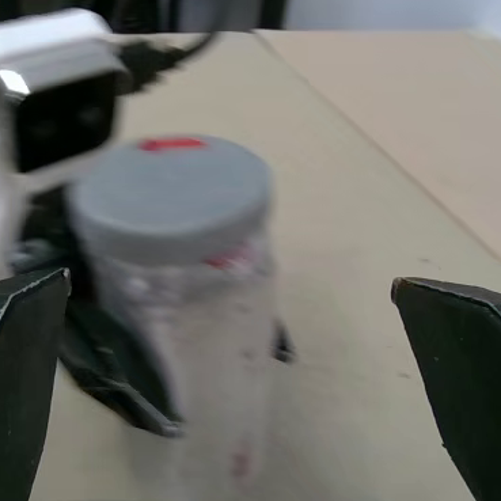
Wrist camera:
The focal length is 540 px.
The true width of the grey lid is 5.1 centimetres.
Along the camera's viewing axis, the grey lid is 13.2 centimetres out.
